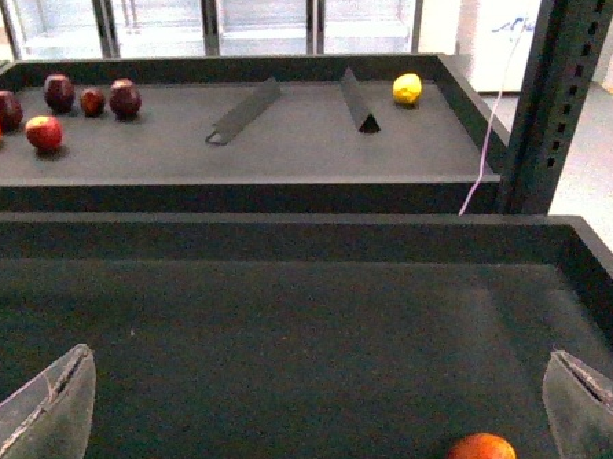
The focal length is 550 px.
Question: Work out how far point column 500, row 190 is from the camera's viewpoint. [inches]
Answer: Approximately 34.1 in

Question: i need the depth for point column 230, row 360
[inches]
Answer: Approximately 25.5 in

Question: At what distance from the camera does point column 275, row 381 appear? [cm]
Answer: Approximately 62.4 cm

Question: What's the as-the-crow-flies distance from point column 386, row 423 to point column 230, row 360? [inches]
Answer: Approximately 7.7 in

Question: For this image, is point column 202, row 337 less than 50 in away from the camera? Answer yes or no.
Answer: Yes

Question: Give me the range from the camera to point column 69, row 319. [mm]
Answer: Approximately 701 mm

